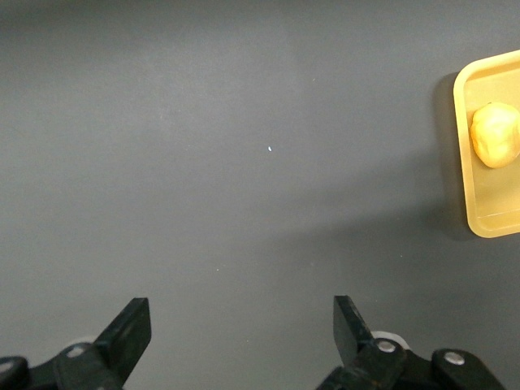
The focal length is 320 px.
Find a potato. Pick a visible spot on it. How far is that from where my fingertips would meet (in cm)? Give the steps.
Where the fingertips would meet: at (242, 317), depth: about 16.4 cm
Potato: at (494, 134), depth: about 43.2 cm
Ahead = object depth - fingertip depth = 43.2 - 16.4 = 26.8 cm
Right of the fingertips: about 33.1 cm
Down from the fingertips: about -15.1 cm
Distance = sqrt(ahead^2 + right^2 + down^2) = sqrt(26.8^2 + 33.1^2 + (-15.1)^2) = 45.2 cm
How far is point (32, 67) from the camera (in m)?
0.473
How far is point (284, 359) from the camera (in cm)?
56.6
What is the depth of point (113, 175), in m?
0.504
